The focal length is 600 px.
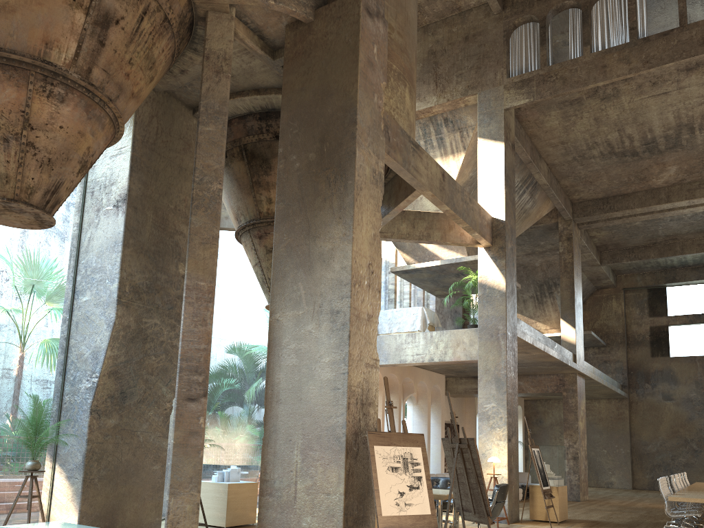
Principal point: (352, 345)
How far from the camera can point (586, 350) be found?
2732 cm

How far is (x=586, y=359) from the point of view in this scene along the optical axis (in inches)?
1074

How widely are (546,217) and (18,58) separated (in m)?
17.2

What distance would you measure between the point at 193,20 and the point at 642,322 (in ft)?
80.2

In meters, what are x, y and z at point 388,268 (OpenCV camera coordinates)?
(1.11, -2.33, 18.19)

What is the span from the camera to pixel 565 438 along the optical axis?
60.5 feet

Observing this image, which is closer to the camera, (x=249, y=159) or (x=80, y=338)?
(x=80, y=338)

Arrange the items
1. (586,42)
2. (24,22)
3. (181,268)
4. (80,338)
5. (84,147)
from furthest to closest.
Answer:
1. (586,42)
2. (181,268)
3. (80,338)
4. (84,147)
5. (24,22)

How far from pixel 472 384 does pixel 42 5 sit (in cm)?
1683

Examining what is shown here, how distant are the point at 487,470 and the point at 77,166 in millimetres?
9169

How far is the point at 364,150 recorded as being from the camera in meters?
6.65

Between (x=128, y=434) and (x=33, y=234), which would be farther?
(x=33, y=234)

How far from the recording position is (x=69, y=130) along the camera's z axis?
6.17 metres

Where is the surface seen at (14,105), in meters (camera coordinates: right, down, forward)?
(-3.25, -2.31, 5.81)

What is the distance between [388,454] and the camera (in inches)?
232

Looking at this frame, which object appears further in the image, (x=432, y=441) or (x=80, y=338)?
(x=432, y=441)

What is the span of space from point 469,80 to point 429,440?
10337 millimetres

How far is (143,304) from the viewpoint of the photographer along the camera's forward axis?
831cm

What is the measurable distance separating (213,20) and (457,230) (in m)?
7.04

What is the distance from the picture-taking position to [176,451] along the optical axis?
6204 mm

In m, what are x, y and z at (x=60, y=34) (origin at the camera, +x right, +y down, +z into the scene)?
(-2.80, -2.99, 5.80)

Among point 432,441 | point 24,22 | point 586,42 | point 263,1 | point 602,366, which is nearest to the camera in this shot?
point 24,22

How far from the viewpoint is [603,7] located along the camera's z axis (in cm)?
1272
